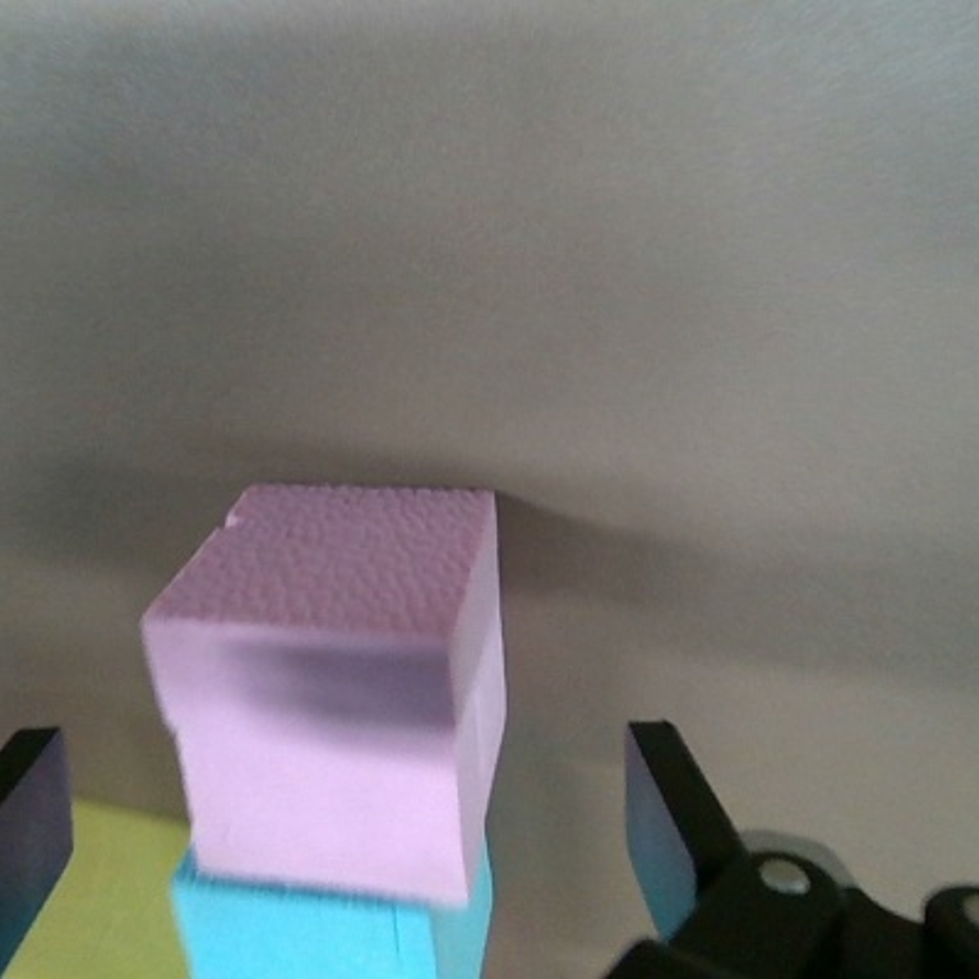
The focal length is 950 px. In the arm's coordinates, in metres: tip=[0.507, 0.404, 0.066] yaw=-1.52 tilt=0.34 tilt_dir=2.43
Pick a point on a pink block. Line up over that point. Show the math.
Pink block: pixel (326, 647)
Spot straight below the gripper: (363, 706)
Error right in the image: about -0.006 m
Error up in the image: about 0.012 m
Image right, in the arm's axes = (cos(yaw), sin(yaw)) = (cos(-1.52), sin(-1.52)) = (0.051, -0.999)
Image up, in the arm's axes = (-sin(yaw), cos(yaw)) = (0.999, 0.051)
Move = error right * image right + error up * image up = -0.006 * (0.051, -0.999) + 0.012 * (0.999, 0.051) = (0.012, 0.007) m
Goal = tip + move = (0.507, 0.404) + (0.012, 0.007) = (0.519, 0.411) m
Distance to move = sqrt(0.012^2 + 0.007^2) = 0.014 m
Lined up before the move (within 0.02 m)? 0.014 < 0.02, so yes
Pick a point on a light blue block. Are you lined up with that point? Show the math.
Light blue block: pixel (245, 931)
Spot straight below the gripper: (363, 706)
Error right in the image: about -0.028 m
Error up in the image: about -0.063 m
Image right, in the arm's axes = (cos(yaw), sin(yaw)) = (cos(-1.52), sin(-1.52)) = (0.051, -0.999)
Image up, in the arm's axes = (-sin(yaw), cos(yaw)) = (0.999, 0.051)
Move = error right * image right + error up * image up = -0.028 * (0.051, -0.999) + (-0.063) * (0.999, 0.051) = (-0.064, 0.025) m
Goal = tip + move = (0.507, 0.404) + (-0.064, 0.025) = (0.443, 0.429) m
Distance to move = sqrt((-0.064)^2 + 0.025^2) = 0.069 m
Lined up (within 0.02 m)? 0.069 >= 0.02, so no
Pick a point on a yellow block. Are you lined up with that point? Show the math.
Yellow block: pixel (104, 923)
Spot straight below the gripper: (363, 706)
Error right in the image: about -0.079 m
Error up in the image: about -0.101 m
Image right, in the arm's axes = (cos(yaw), sin(yaw)) = (cos(-1.52), sin(-1.52)) = (0.051, -0.999)
Image up, in the arm's axes = (-sin(yaw), cos(yaw)) = (0.999, 0.051)
Move = error right * image right + error up * image up = -0.079 * (0.051, -0.999) + (-0.101) * (0.999, 0.051) = (-0.105, 0.074) m
Goal = tip + move = (0.507, 0.404) + (-0.105, 0.074) = (0.402, 0.478) m
Distance to move = sqrt((-0.105)^2 + 0.074^2) = 0.128 m
Lined up (within 0.02 m)? 0.128 >= 0.02, so no
